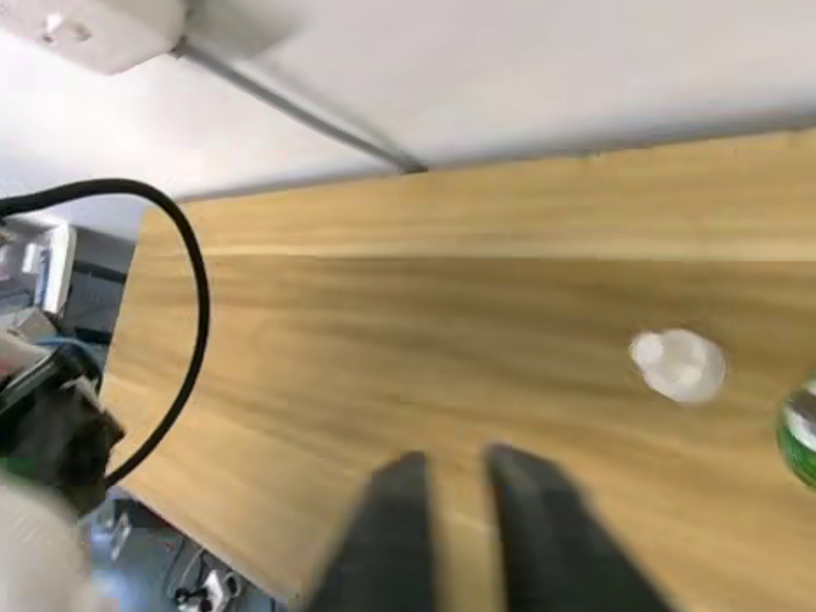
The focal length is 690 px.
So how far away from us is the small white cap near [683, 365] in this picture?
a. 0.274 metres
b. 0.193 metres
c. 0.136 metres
a
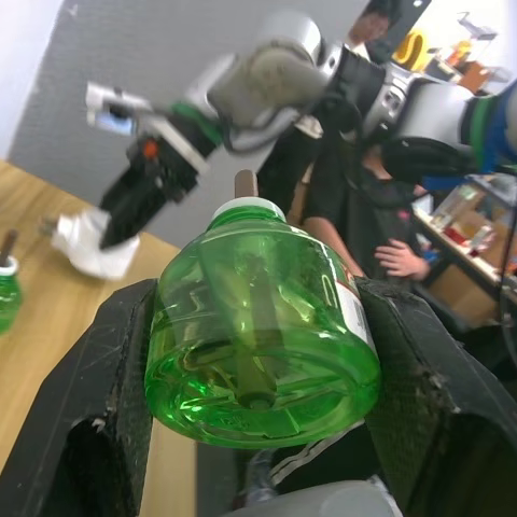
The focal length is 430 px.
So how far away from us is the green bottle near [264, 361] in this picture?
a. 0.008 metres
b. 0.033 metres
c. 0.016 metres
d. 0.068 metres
d
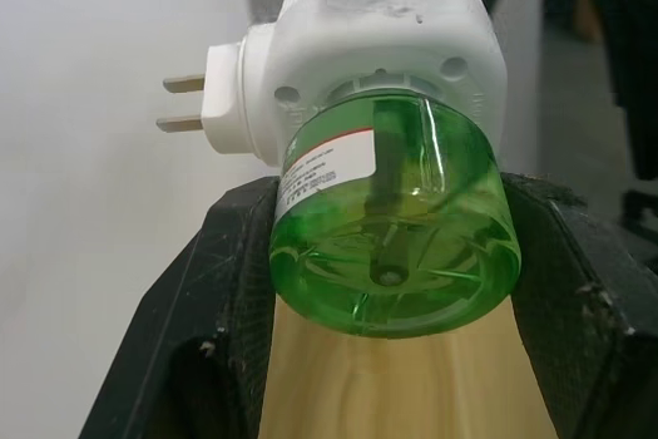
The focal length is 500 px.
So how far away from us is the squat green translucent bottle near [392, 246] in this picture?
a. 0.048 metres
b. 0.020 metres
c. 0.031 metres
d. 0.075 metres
d
